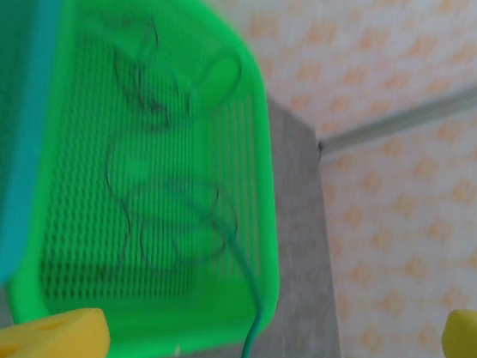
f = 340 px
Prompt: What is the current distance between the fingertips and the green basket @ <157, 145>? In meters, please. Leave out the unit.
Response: 0.356

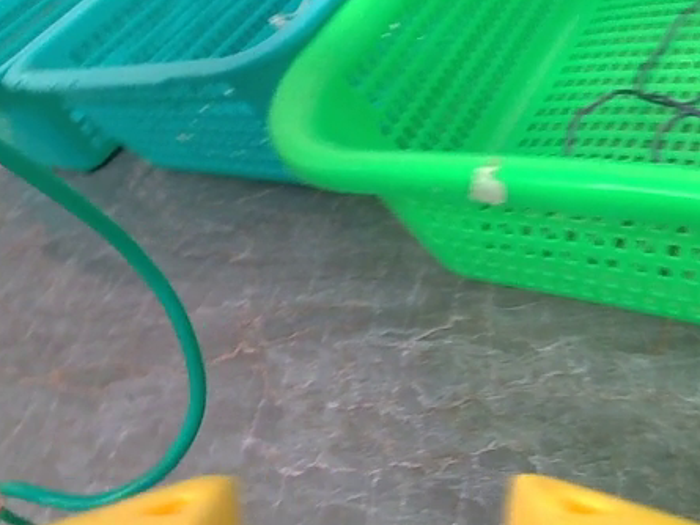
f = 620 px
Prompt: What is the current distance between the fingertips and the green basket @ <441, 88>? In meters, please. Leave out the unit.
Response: 0.231

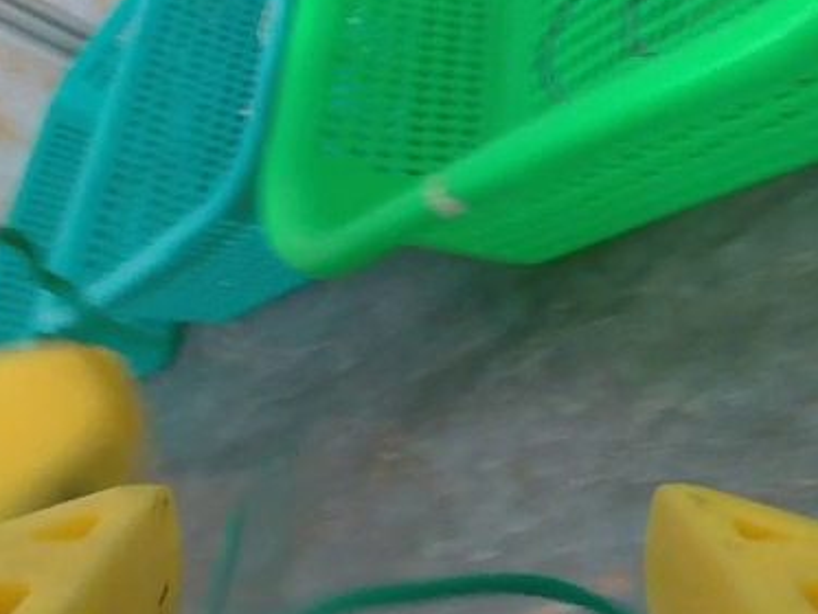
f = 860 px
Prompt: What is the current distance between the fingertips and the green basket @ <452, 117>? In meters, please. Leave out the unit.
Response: 0.282

